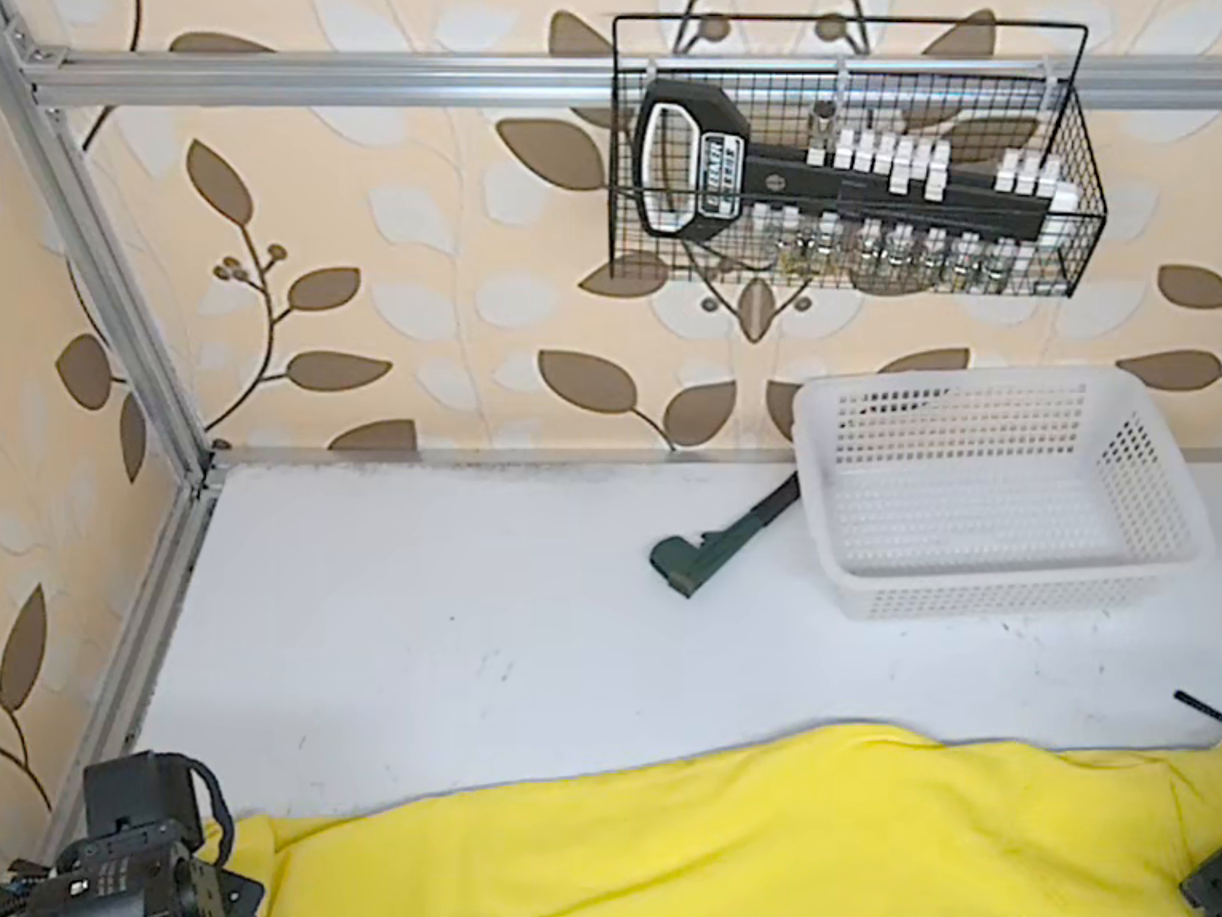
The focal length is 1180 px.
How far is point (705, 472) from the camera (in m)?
1.234
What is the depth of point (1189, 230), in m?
1.054
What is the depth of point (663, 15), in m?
0.910
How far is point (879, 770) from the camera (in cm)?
96.5
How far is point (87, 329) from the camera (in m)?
1.094
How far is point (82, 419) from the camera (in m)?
1.082
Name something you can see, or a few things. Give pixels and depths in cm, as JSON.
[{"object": "black tool in basket", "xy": [702, 170], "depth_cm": 86.6}, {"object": "dark green pipe wrench", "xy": [684, 563], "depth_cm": 112.8}, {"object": "white plastic laundry basket", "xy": [991, 491], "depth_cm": 120.7}]
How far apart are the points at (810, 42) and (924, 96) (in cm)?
9.9
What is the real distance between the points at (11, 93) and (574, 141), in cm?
44.5
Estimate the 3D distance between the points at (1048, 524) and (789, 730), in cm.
36.9
